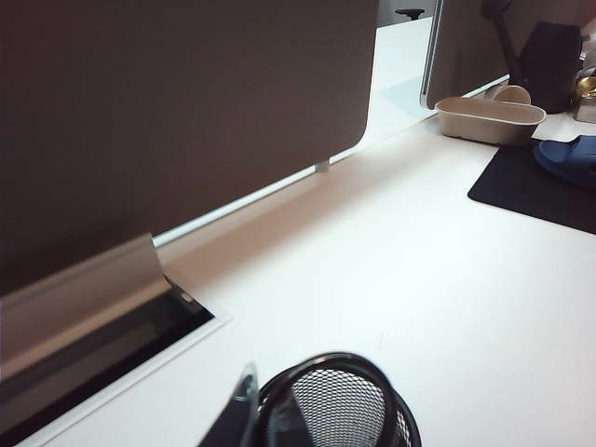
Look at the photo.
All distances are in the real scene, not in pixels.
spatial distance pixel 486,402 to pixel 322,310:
0.161m
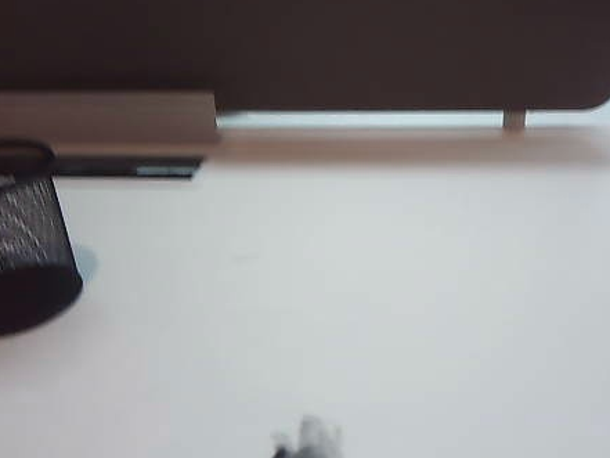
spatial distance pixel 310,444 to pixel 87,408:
0.127m
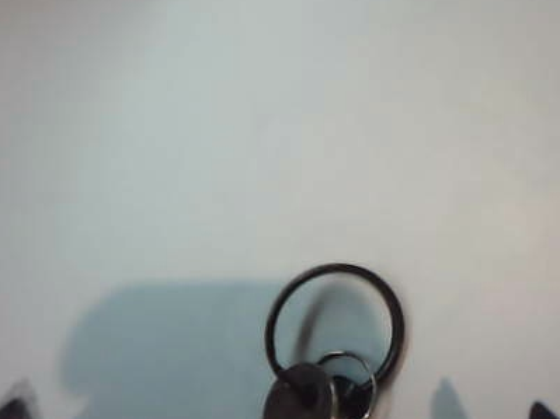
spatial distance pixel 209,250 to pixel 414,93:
0.071m
